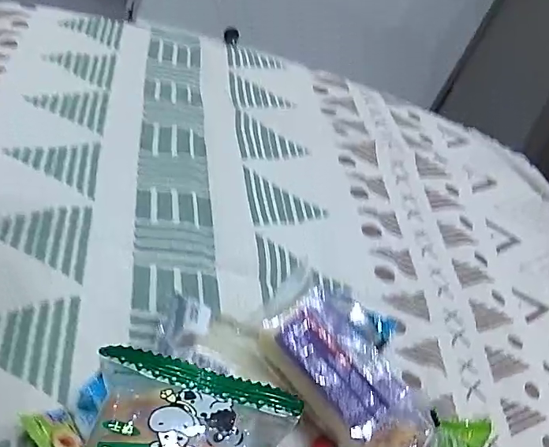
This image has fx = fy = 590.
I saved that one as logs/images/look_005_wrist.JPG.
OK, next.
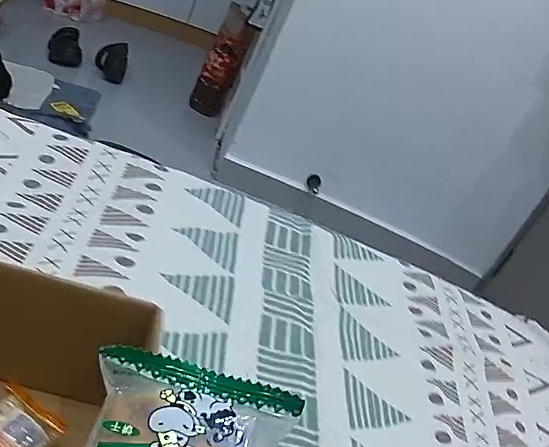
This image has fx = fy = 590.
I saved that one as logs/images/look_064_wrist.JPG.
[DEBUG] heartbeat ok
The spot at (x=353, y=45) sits 1476 millimeters from the camera.
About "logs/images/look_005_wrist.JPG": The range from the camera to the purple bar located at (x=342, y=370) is 288 millimeters.
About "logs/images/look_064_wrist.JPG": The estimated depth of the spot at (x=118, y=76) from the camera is 1936 millimeters.
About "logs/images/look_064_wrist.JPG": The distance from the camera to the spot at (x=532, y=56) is 1445 millimeters.
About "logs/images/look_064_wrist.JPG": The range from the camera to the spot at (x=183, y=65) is 2315 millimeters.
